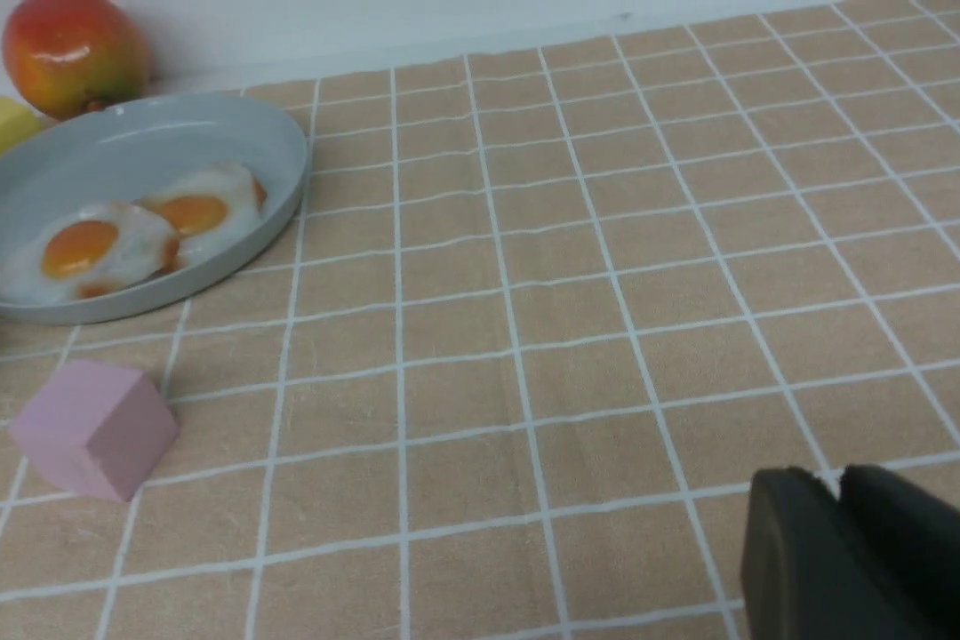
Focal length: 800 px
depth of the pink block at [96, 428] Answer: around 27.0 cm
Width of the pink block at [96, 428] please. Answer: around 4.7 cm
